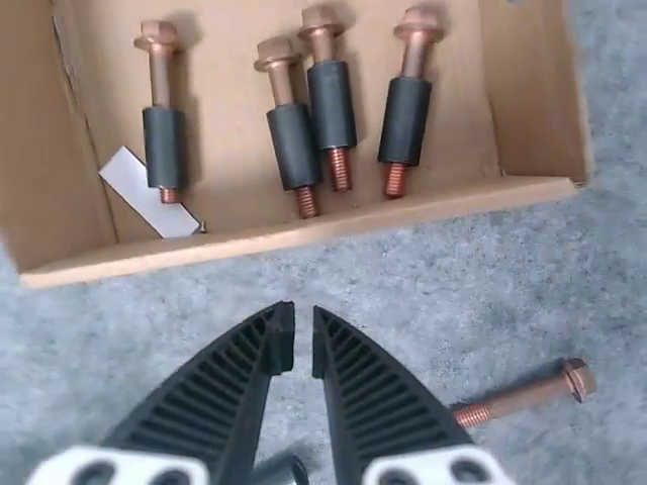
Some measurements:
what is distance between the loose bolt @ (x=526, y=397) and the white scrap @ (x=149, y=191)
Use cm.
19.7 cm
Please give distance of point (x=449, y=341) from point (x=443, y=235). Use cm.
5.0 cm
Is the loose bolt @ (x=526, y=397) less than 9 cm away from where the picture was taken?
nope
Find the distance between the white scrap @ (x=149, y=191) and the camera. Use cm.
21.2 cm
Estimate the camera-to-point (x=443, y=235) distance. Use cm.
21.1 cm
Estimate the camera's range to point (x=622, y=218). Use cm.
20.5 cm
